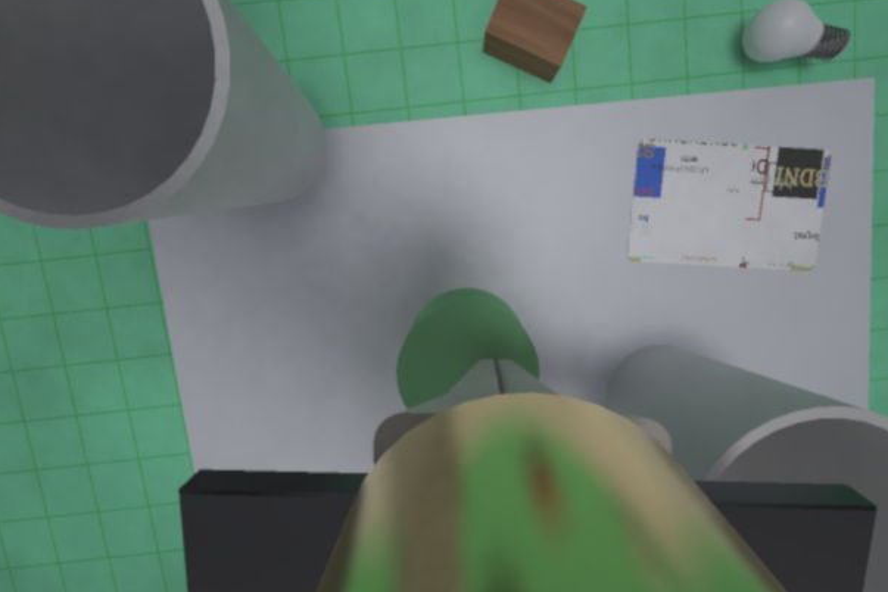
<question>Does the cup at (810, 451) lie closer than 250 mm to the tips of the claw?
A) No B) Yes</question>
<answer>B</answer>
<question>Does the bulb lie closer than 250 mm to the tips of the claw?
A) Yes B) No</question>
<answer>A</answer>
<question>Does the cup at (133, 80) lie closer than 200 mm to the tips of the claw?
A) Yes B) No</question>
<answer>A</answer>
<question>Does the cylinder lie closer than 30 mm to the tips of the claw?
A) Yes B) No</question>
<answer>A</answer>
<question>Does the card lie closer than 52 mm to the tips of the claw?
A) No B) Yes</question>
<answer>A</answer>
<question>Does the block lie closer than 80 mm to the tips of the claw?
A) No B) Yes</question>
<answer>A</answer>
